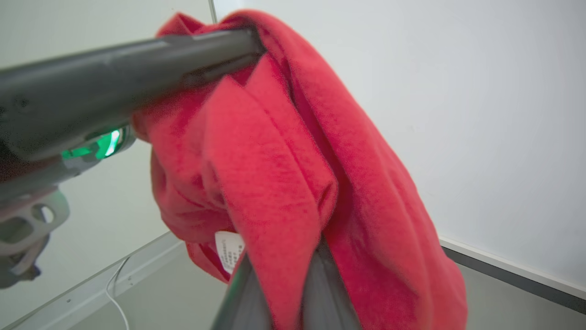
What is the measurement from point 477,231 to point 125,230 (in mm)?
983

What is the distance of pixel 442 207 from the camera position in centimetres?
61.3

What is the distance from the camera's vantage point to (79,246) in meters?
0.575

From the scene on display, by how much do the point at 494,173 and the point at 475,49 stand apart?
0.884 ft

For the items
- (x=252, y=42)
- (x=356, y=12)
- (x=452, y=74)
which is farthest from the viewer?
(x=356, y=12)

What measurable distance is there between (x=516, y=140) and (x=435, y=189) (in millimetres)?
209

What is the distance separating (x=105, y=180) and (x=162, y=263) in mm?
326

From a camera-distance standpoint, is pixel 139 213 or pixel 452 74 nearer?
pixel 452 74

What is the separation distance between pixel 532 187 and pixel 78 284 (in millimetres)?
1145

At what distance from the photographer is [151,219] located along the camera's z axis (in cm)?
69.0

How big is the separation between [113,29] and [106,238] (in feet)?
1.824

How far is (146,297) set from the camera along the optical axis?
65.8cm

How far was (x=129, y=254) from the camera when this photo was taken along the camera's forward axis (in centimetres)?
67.7

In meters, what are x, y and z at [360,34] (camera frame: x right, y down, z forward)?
(0.172, -0.375, 0.556)

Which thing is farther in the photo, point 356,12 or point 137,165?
point 137,165

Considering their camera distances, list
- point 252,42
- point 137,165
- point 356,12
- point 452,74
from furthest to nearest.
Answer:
point 137,165 > point 356,12 > point 452,74 > point 252,42

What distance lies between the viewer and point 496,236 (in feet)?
1.789

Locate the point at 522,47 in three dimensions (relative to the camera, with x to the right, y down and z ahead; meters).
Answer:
(0.411, -0.243, 0.371)

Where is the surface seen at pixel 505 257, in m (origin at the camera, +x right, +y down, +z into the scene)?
(0.549, 0.192, 0.551)

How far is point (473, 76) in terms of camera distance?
1.448 feet

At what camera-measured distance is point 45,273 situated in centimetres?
53.2

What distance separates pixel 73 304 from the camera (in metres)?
0.595
